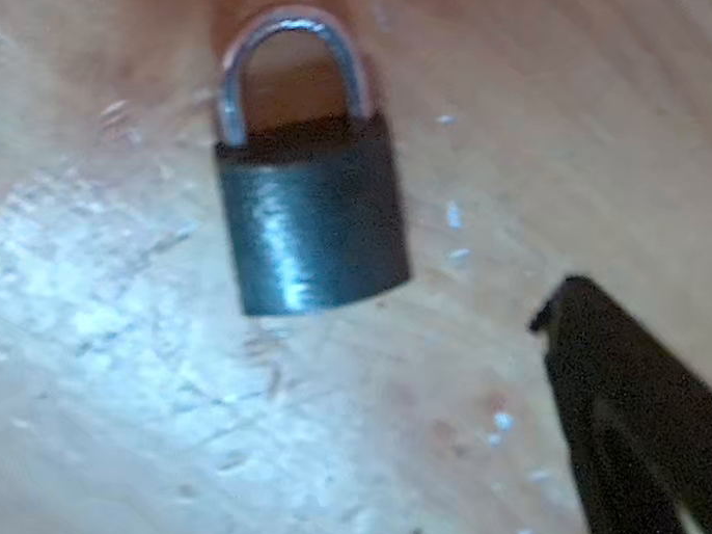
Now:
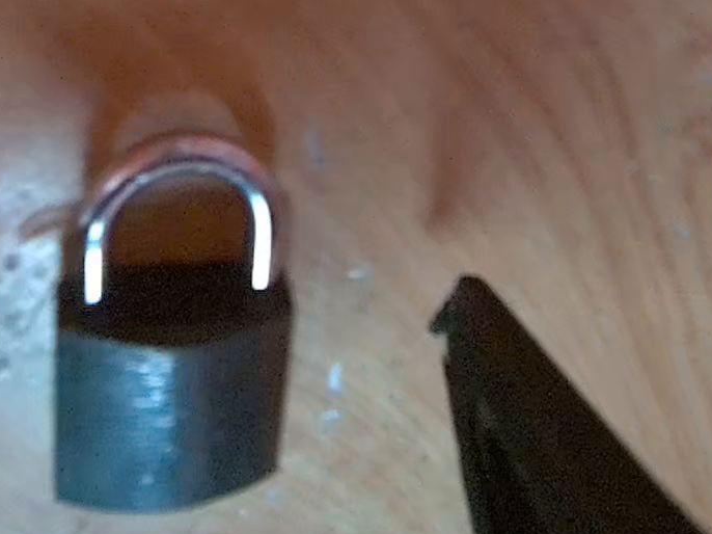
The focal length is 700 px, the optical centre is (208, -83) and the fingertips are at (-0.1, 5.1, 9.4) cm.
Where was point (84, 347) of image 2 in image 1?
[233, 176]
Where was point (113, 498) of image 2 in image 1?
[281, 304]
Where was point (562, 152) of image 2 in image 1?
out of view
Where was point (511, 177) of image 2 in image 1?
[552, 14]
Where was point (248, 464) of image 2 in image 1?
[386, 265]
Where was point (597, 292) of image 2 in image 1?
[668, 110]
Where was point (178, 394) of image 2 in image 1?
[310, 199]
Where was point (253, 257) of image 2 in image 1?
[350, 97]
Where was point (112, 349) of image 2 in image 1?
[256, 168]
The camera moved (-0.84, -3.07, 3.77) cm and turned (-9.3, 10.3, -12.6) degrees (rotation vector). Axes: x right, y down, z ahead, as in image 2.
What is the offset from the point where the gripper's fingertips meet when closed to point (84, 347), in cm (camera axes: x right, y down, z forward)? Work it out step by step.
Same point in image 1: (233, 176)
Lens distortion: small
Without the rotation = (233, 176) rotated by (9.3, -10.3, 12.6) degrees = (65, 42)
Shift in y = 42 - 347 = -305 px
Pixels from centre = 42 - (-83) = 125 px
Depth = (focal length · move down - pixels from centre · move ahead) / shift = (700 · (-3.07) - 125 · 3.77) / (-305) = (-2149 - 471.25) / (-305) = -2620.25 / (-305) = 8.6 cm
Right of the camera ≈ -1.5 cm
Down from the camera ≈ 5.0 cm
From the fingertips = (right, down, depth) - fingertips = (-1.5, 5.0, 8.6) - (-0.1, 5.1, 9.4) = (-1.4, -0.1, -0.8) cm
Is that point where the fingertips would close? yes
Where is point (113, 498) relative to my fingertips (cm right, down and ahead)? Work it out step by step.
Same point in image 1: (281, 304)
Lens distortion: small
Without the rotation = (281, 304) rotated by (9.3, -10.3, 12.6) degrees = (86, 162)
Shift in y = 162 - 498 = -336 px
Pixels from centre = 162 - (-83) = 245 px
Depth = (focal length · move down - pixels from centre · move ahead) / shift = (700 · (-3.07) - 245 · 3.77) / (-336) = (-2149 - 923.65) / (-336) = -3072.65 / (-336) = 9.1 cm
Right of the camera ≈ -1.2 cm
Down from the camera ≈ 7.1 cm
From the fingertips = (right, down, depth) - fingertips = (-1.2, 7.1, 9.1) - (-0.1, 5.1, 9.4) = (-1.1, 2.0, -0.3) cm
Is that point where the fingertips would close? maybe
